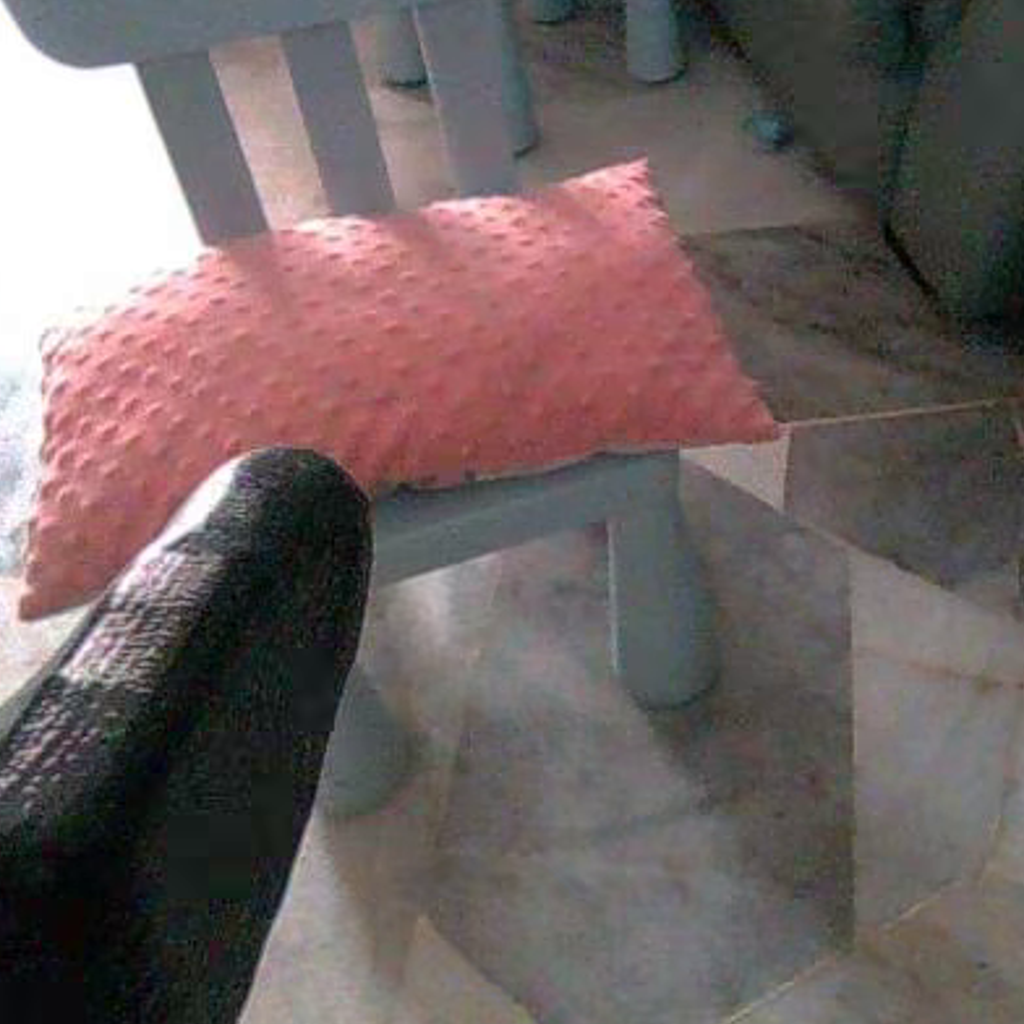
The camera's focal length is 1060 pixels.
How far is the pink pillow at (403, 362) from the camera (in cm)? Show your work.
Actual span: about 39.6 cm
Endpoints: (43, 451), (701, 290)
Apparent span = sqrt((701 - 43)^2 + (451 - 290)^2) = 677 px
Distance = focal length * actual span / apparent span = 1060 * 39.6 / 677 = 62.0 cm
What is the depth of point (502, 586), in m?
0.955
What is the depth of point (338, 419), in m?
0.582
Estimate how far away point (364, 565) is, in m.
0.098
